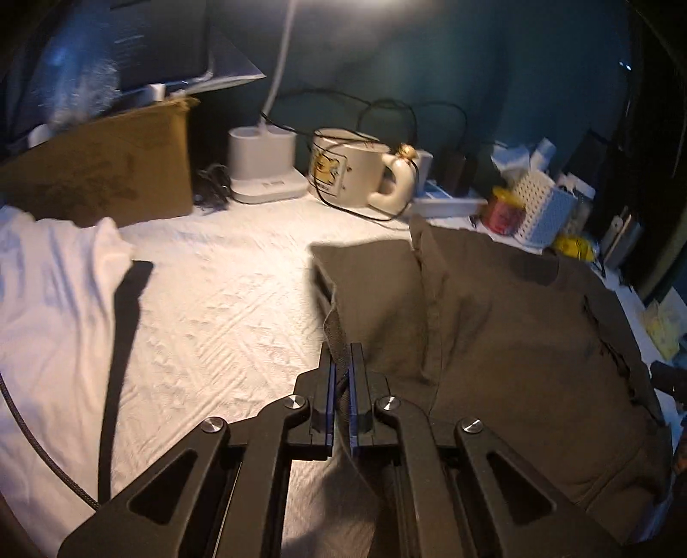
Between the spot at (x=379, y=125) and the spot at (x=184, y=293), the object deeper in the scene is the spot at (x=379, y=125).
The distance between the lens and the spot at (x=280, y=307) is 0.19 metres.
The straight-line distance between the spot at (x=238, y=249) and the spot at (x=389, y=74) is 0.28 metres.
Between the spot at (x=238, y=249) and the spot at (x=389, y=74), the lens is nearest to the spot at (x=238, y=249).
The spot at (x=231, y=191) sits 0.28 metres from the camera.
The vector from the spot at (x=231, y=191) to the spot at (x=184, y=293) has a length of 0.16 metres.
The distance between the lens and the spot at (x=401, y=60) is 0.24 metres.
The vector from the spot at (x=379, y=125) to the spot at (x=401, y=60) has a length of 0.10 metres.
